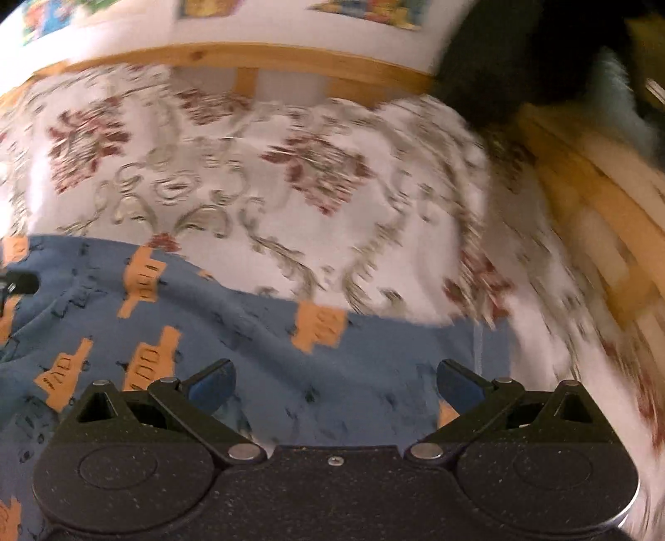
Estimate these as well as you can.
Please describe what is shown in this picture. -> A black two-fingered gripper is positioned in front of a blue cloth with orange shapes, which lies on patterned, pale fabric inside a wooden frame.
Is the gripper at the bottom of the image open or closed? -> The gripper is open.
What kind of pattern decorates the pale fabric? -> Floral motifs with scrollwork
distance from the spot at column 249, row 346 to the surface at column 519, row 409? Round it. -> 9 inches
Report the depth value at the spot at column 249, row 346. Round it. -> 10 inches
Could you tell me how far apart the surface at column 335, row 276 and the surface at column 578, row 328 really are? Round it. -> 10 inches
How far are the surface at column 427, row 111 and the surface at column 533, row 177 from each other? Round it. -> 8 inches
